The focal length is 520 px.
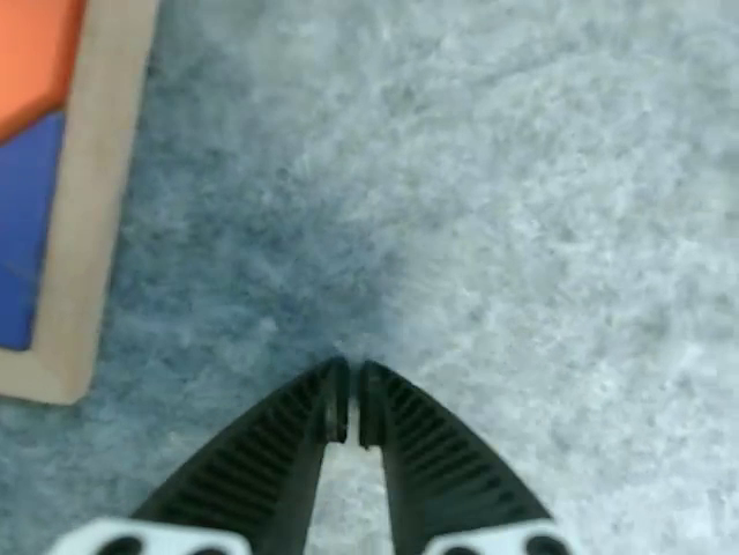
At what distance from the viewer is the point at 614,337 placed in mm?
123

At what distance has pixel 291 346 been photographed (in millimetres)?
119

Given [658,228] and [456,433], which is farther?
[658,228]

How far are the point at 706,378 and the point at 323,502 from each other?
0.315 ft

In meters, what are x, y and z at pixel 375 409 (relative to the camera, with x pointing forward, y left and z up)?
(0.107, 0.002, -0.027)

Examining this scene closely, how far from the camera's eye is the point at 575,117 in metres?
0.116

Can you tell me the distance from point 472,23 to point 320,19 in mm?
33

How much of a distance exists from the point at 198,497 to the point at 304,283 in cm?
5.0

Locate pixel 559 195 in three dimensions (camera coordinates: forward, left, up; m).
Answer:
(0.118, -0.040, 0.018)

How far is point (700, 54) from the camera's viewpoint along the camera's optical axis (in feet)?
0.380

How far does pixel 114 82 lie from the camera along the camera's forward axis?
102mm

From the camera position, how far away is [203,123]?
0.112 meters

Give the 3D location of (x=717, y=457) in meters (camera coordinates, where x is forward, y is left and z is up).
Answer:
(0.128, -0.082, -0.044)

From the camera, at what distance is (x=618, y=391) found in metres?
0.125

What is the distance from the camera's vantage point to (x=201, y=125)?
0.112 m

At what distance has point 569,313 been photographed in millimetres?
122

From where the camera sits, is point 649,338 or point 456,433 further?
point 649,338

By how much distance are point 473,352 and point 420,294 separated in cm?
1.9

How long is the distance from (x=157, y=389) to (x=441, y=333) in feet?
0.216

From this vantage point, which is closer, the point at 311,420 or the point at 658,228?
the point at 311,420

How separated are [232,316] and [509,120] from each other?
0.076m
